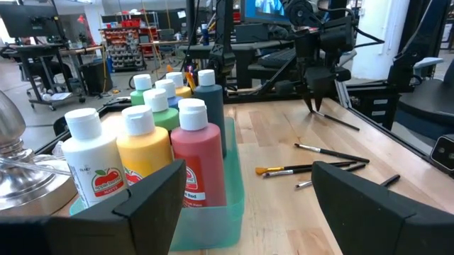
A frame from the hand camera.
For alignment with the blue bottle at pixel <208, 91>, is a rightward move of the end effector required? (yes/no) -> No
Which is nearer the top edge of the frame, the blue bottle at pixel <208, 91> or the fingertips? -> The blue bottle at pixel <208, 91>
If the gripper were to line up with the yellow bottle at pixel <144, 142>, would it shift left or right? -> Left
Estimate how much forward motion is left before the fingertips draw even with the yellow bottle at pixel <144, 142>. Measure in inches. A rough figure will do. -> About 4 in
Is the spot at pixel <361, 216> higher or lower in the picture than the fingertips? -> Lower
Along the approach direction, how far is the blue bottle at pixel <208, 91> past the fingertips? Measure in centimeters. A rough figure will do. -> About 30 cm
